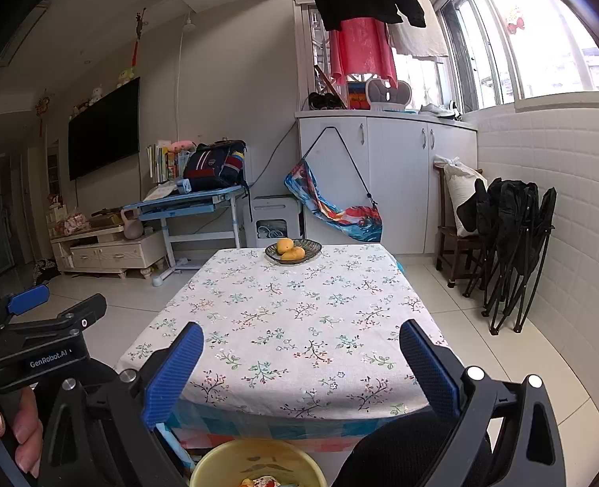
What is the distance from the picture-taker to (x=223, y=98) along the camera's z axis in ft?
4.868

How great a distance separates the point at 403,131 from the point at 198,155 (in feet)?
4.001

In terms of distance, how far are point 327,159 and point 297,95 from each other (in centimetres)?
56.8

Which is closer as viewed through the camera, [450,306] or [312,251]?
[312,251]

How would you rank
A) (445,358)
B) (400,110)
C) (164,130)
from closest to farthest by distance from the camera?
(445,358) → (400,110) → (164,130)

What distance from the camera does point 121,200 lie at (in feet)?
5.871

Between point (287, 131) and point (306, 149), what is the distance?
1.013ft

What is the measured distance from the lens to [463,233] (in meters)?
1.113

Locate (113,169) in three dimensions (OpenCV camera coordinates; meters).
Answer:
(-1.730, -0.722, 1.698)

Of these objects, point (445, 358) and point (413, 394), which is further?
point (413, 394)

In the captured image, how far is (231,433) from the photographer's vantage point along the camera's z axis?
0.290 meters

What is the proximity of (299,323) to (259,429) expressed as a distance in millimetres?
185

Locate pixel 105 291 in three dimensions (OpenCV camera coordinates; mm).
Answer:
(-1469, 339, 1381)

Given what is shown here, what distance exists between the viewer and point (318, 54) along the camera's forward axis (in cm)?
151.8

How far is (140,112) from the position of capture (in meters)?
1.515

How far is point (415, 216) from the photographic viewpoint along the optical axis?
1.409 m

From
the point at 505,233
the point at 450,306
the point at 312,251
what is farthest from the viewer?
the point at 450,306

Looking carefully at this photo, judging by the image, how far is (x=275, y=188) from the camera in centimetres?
166.1

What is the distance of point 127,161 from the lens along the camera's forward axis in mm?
1673

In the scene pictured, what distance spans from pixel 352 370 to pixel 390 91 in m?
1.760

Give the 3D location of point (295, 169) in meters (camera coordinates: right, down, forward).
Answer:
(-0.023, -0.428, 1.363)

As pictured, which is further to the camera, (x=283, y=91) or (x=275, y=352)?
(x=283, y=91)

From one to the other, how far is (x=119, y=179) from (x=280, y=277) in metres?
2.110
